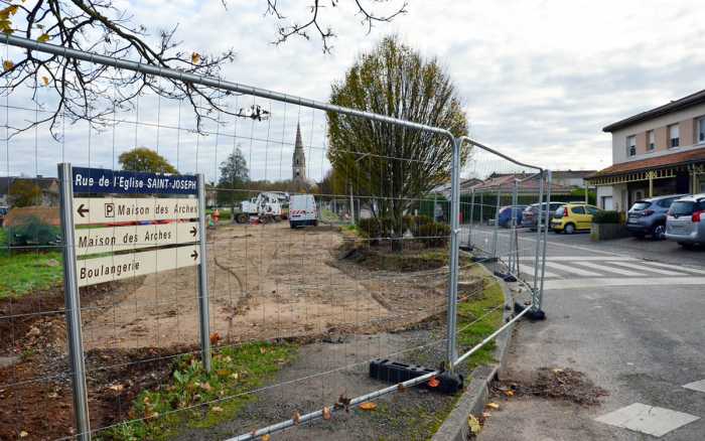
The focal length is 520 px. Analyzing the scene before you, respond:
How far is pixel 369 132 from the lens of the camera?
13.9 metres

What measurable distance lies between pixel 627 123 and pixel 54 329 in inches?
1233

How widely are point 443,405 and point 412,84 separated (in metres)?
14.5

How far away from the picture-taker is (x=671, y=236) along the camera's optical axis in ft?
57.0

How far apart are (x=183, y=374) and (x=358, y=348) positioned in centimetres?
196

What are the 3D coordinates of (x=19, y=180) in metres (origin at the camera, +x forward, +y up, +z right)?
(2.77, 0.21, -1.77)

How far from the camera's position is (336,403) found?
4.03 meters

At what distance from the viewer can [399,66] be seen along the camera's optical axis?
1723cm

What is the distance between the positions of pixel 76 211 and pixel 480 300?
672 cm

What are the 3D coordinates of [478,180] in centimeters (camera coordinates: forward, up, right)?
(899, 69, 218)

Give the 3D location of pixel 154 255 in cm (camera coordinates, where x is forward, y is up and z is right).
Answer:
(392, -26, -149)

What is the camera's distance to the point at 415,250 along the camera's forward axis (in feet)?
21.0

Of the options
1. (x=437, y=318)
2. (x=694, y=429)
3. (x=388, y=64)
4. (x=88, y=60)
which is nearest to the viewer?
(x=88, y=60)

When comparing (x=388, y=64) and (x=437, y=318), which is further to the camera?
(x=388, y=64)

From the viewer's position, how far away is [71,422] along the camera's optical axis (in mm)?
3988

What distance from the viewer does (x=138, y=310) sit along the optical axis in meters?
9.13

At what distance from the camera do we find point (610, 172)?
2922 cm

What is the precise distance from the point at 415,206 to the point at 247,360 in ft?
8.51

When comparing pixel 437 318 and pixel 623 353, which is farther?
pixel 437 318

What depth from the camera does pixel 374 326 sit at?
7234 millimetres

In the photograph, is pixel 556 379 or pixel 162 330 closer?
pixel 556 379

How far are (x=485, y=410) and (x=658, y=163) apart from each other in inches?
1002

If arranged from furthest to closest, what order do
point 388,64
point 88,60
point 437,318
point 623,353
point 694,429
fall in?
1. point 388,64
2. point 437,318
3. point 623,353
4. point 694,429
5. point 88,60
